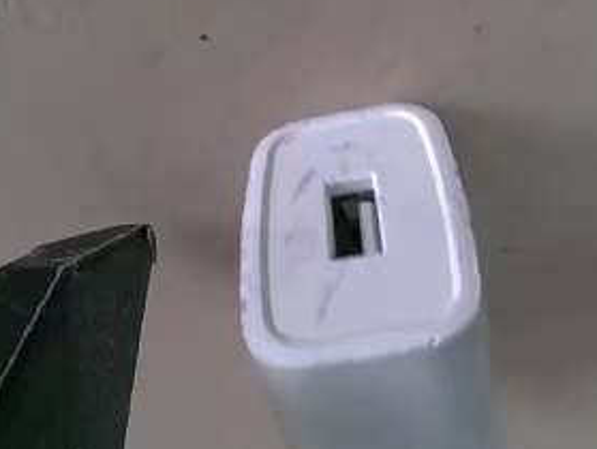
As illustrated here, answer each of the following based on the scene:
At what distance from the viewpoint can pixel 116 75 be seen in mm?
111

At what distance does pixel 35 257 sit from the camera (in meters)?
0.086

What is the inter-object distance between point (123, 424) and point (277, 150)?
0.036 meters

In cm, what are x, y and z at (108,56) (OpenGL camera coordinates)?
(-2.5, 2.2, -11.0)

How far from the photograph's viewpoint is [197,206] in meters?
0.125

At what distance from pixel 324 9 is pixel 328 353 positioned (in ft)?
0.148

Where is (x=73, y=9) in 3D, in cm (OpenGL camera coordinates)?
(-2.8, 2.7, -10.6)

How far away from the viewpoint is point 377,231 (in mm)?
91

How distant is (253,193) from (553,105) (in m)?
0.047

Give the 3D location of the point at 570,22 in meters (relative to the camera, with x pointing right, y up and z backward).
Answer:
(0.036, 0.027, -0.108)

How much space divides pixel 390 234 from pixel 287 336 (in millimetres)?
16

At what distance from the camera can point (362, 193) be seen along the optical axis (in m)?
0.093

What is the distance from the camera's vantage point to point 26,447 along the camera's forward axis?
69 mm

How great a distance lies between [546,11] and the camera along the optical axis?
0.107m

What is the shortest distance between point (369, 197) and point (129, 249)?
2.9cm

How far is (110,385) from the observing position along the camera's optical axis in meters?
0.095

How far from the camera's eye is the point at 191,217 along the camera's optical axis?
126 mm
